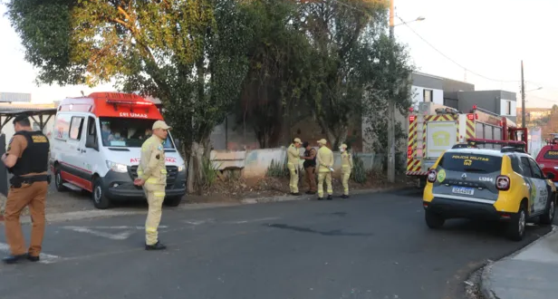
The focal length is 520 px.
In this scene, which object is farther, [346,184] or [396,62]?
[396,62]

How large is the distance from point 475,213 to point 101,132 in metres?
8.73

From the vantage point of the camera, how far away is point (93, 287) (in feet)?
19.8

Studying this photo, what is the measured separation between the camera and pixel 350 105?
20.7 meters

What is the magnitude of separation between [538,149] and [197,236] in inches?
1173

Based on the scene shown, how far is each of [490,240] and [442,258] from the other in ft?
7.00

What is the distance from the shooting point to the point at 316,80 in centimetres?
1938

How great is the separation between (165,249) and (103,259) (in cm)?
102

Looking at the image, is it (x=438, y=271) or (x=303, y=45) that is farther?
(x=303, y=45)

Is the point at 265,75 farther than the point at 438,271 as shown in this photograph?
Yes

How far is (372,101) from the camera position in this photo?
2208 cm

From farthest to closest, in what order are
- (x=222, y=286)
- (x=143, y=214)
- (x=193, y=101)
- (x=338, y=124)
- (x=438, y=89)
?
(x=438, y=89)
(x=338, y=124)
(x=193, y=101)
(x=143, y=214)
(x=222, y=286)

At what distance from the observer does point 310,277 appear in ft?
21.9

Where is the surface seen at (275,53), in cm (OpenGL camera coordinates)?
(-11, 345, -1868)

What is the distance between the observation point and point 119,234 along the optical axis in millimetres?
9388

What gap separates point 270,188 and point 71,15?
805 cm

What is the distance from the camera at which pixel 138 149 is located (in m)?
12.9

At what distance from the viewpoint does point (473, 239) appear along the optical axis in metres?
9.61

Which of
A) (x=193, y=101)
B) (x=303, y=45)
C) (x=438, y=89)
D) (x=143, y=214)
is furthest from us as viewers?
(x=438, y=89)

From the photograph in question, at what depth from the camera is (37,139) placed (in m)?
7.15

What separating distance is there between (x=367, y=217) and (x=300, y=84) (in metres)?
8.44

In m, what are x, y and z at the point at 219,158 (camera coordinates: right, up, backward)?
(-1.93, -0.28, -17.09)

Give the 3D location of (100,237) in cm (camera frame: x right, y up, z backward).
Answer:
(-304, -150, -902)
